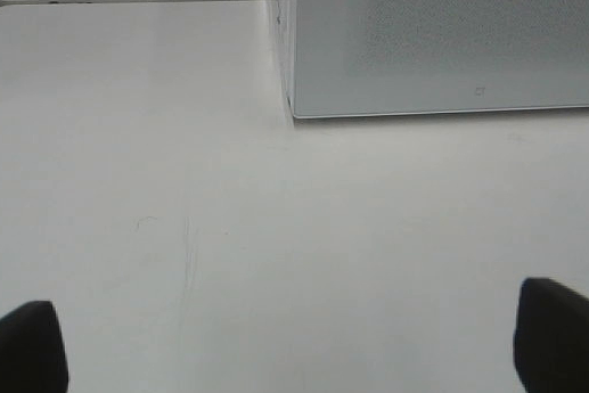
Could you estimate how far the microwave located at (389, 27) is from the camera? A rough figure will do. 19 inches
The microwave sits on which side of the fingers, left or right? Right
